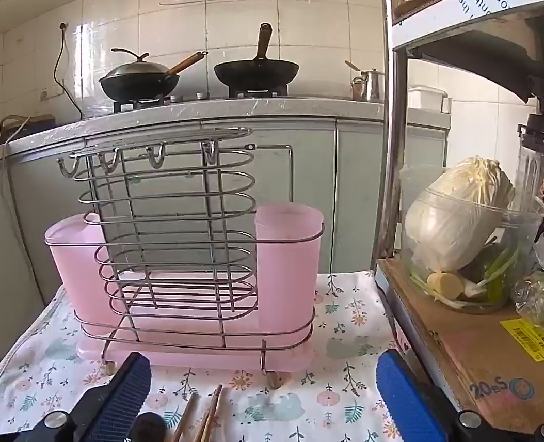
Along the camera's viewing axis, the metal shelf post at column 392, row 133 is 45.6 cm out.
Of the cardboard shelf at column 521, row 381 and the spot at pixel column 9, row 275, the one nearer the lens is the cardboard shelf at column 521, row 381.
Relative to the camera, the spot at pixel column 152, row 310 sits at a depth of 34.7 cm.
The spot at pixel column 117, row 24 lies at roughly 122.3 cm from the camera.
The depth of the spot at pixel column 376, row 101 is 109.8 cm.
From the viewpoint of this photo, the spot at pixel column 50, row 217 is 94.8 cm away.
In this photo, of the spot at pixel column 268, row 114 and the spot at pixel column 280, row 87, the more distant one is the spot at pixel column 280, row 87.
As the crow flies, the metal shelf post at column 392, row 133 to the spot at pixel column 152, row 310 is 42.1 cm.
